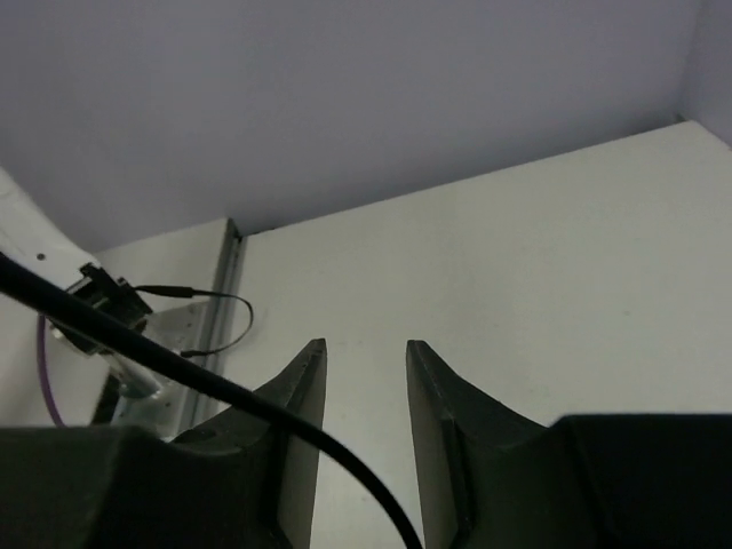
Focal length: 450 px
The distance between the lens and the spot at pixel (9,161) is 0.66 m.
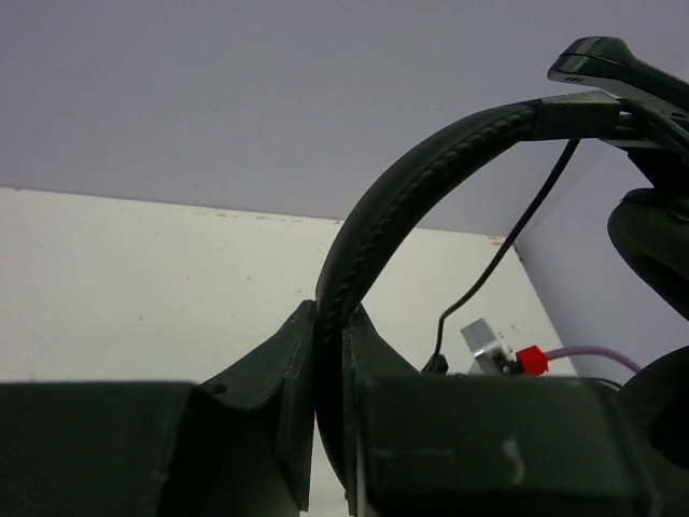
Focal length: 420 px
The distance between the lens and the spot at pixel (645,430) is 0.16 m.
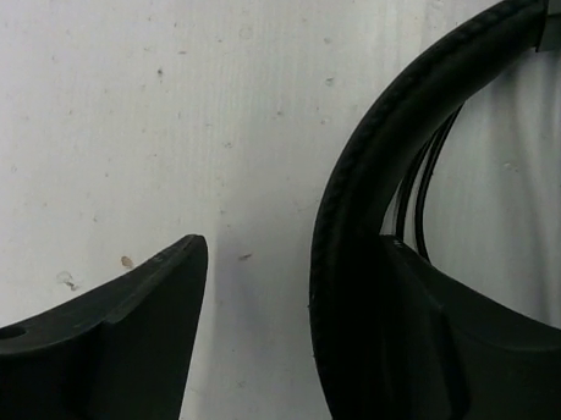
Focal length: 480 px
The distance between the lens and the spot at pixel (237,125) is 0.16 m.
